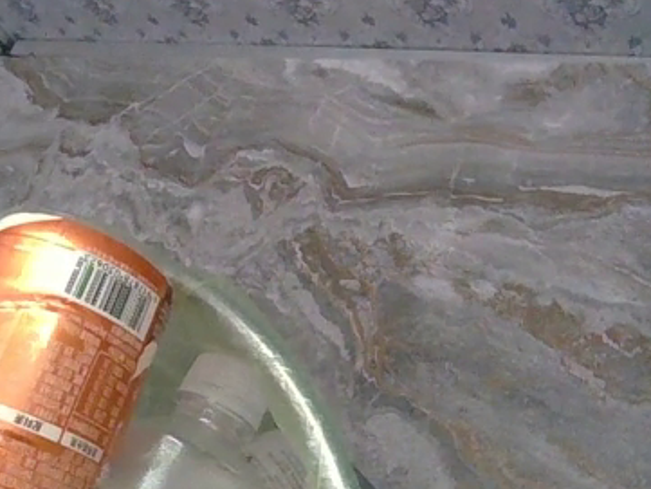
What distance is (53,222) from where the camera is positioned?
0.182 meters

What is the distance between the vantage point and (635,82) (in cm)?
52.8

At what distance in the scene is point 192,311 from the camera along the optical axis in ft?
0.697

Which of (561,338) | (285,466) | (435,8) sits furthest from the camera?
(435,8)

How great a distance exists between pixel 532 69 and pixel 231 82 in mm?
262

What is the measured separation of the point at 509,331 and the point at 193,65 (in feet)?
1.316

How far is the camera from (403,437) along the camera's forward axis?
0.453 m

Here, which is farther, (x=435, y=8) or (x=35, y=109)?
(x=35, y=109)

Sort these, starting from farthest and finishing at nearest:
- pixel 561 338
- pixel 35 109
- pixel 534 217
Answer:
pixel 35 109
pixel 534 217
pixel 561 338

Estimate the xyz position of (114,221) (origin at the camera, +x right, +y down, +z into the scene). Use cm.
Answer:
(-19.0, -2.1, 62.2)

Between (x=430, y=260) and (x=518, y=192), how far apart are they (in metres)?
0.078

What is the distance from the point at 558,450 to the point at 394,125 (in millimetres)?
277

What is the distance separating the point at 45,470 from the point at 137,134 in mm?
542

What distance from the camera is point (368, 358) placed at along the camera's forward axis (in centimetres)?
48.6

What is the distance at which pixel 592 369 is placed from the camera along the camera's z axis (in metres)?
0.440

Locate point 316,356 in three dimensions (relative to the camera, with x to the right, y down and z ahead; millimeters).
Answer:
(-7, 80, 499)

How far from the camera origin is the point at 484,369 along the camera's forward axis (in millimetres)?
460

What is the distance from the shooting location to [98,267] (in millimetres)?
180

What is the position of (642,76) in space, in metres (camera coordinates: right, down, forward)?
(0.221, -0.116, 0.528)

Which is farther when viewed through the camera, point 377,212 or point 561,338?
point 377,212

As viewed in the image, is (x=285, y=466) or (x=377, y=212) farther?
(x=377, y=212)

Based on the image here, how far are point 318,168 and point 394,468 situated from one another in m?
0.248

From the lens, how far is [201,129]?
2.103ft
